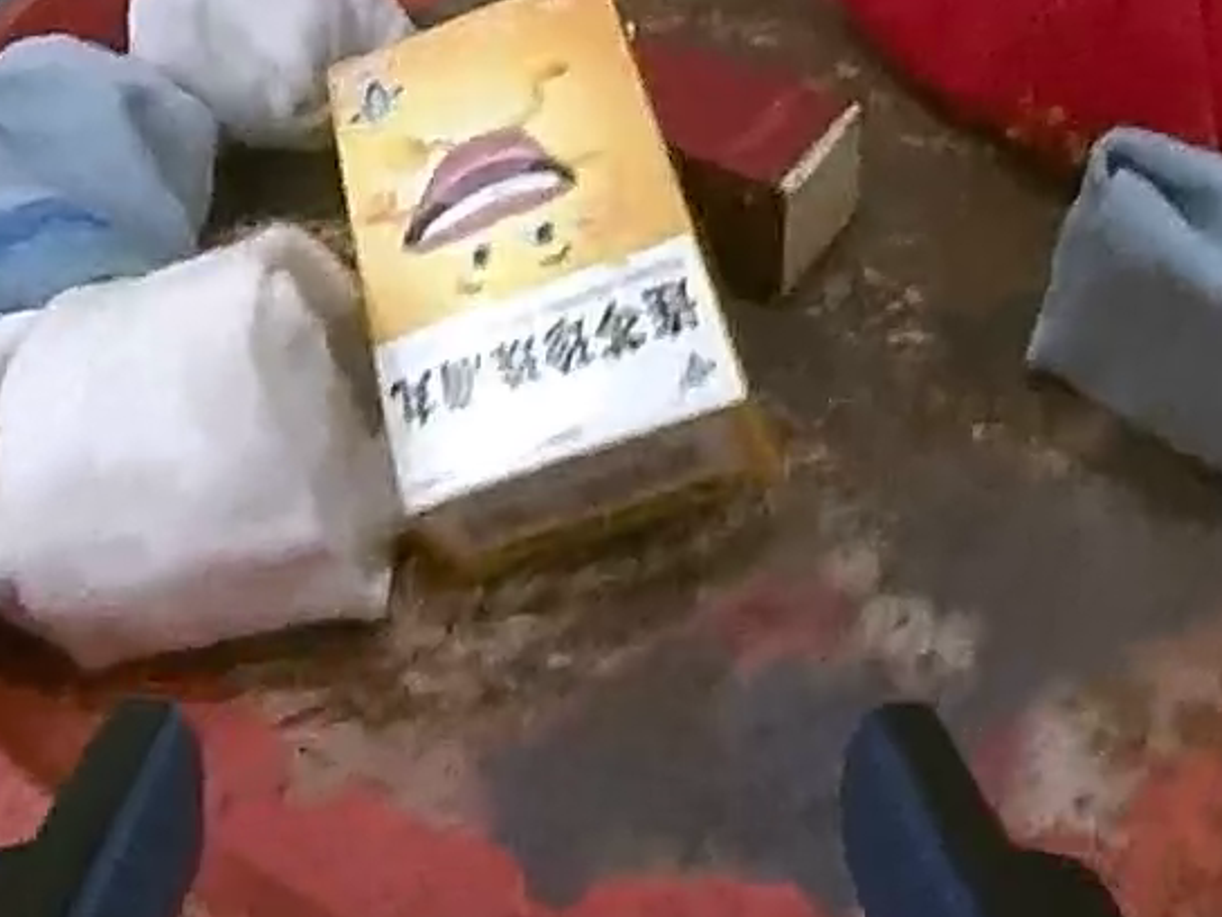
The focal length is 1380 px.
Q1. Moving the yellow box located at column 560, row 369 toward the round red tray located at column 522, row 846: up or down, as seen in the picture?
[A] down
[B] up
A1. A

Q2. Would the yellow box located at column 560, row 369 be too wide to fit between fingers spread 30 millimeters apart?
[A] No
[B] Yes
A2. B

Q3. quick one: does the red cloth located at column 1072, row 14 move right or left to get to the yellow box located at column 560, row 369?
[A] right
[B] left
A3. B

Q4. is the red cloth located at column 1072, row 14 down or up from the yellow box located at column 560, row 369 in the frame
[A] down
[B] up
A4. B

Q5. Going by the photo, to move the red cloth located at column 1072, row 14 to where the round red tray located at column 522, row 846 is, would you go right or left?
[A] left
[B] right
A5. A

